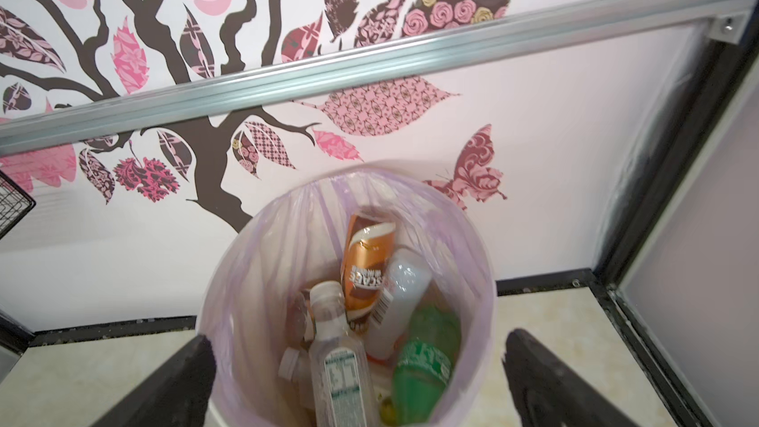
Operator: is the white cap at (324,291) on the gripper's right side
(yes/no)
Robot: no
Operator: what's the forward distance to the white cap at (324,291) from the fingertips along the tool axis
Answer in cm.
Robot: 19.8
Operator: Is the green-labelled bottle at (429,352) positioned to the left or right of the gripper in this frame?
Robot: right
Operator: What translation of the gripper, in its own frame, lands the fingertips on the white-capped bottle at (345,401), in cm? Count right and up and forward as positive.
Robot: -1.0, -21.9, 10.3
Operator: How far must you still advance to be level with the green-labelled bottle at (429,352), in cm?
Robot: 14.3
